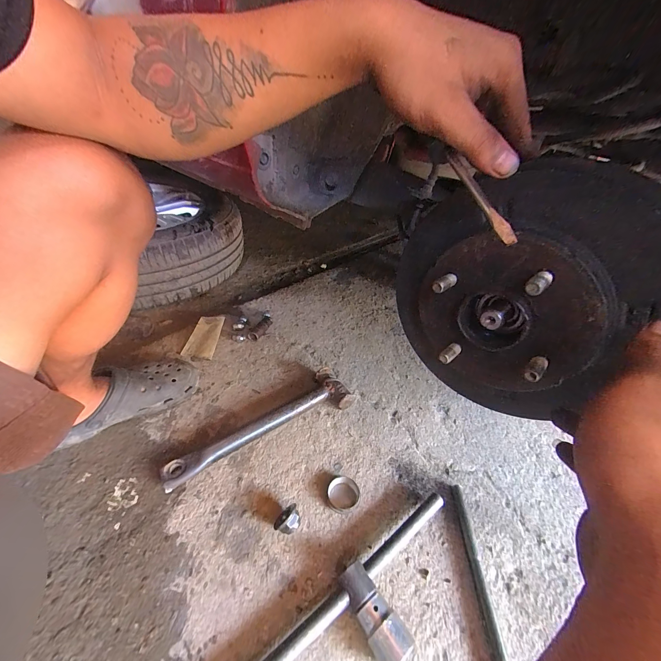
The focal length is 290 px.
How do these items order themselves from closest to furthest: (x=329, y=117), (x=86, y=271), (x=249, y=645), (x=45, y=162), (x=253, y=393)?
(x=45, y=162)
(x=86, y=271)
(x=249, y=645)
(x=329, y=117)
(x=253, y=393)

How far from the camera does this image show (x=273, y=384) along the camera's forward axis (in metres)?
0.619

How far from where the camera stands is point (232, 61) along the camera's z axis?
0.671 ft

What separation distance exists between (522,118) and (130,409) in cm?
62.9

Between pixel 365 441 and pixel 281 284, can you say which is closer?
pixel 365 441

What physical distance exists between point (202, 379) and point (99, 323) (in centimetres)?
32.7

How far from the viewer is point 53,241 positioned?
0.233 metres

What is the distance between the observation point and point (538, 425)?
59.4 cm

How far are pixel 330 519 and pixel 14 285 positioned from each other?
0.455 metres

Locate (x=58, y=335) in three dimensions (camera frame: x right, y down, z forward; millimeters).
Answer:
(-286, 5, 305)

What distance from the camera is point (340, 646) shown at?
0.336 m

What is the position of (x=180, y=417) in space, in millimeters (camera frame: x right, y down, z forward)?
(-278, 161, 539)

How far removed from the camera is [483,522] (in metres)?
0.452

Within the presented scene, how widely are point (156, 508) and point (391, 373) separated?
1.623ft

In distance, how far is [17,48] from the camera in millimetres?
173

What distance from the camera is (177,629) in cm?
33.2

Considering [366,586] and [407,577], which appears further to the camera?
[407,577]

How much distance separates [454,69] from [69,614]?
0.627 metres

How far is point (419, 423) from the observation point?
57.5 cm

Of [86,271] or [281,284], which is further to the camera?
[281,284]

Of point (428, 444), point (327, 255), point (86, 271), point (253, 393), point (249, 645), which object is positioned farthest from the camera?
point (327, 255)

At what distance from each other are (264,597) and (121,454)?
312 millimetres

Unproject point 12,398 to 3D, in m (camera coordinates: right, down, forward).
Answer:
(-0.311, 0.066, 0.284)
